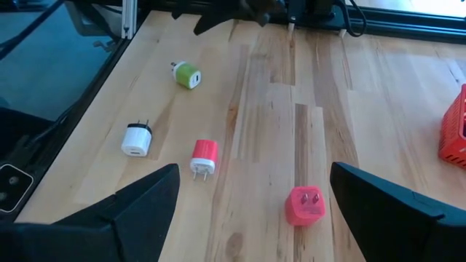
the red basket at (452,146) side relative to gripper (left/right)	right
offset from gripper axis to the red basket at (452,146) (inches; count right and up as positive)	10.7, -2.8
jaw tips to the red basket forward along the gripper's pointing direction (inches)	7.3
